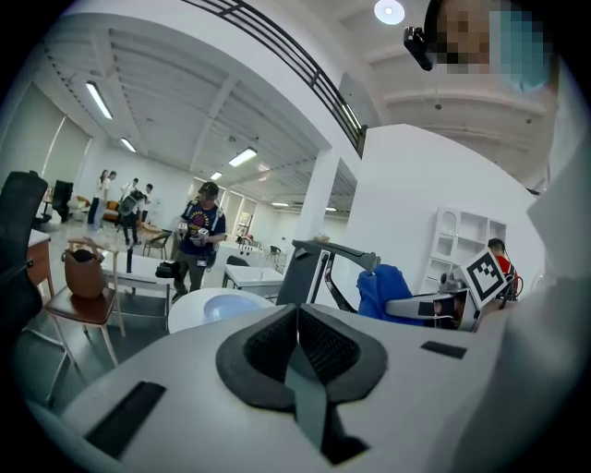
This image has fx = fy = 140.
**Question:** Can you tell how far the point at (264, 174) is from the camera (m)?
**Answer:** 3.79 metres

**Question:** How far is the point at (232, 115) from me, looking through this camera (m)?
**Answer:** 1.70 metres

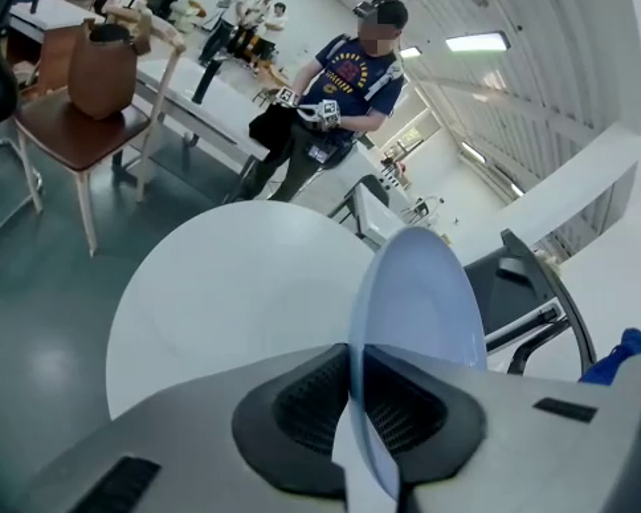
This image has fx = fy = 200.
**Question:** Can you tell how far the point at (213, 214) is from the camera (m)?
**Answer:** 0.23 metres

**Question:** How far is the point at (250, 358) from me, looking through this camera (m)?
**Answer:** 0.19 metres

